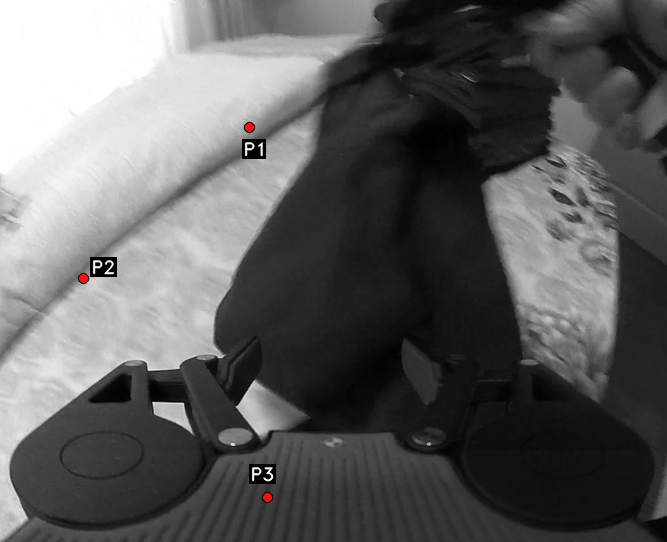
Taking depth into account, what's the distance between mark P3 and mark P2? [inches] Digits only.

21.8

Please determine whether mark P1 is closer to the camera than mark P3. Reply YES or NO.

NO.

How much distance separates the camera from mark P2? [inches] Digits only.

16.9

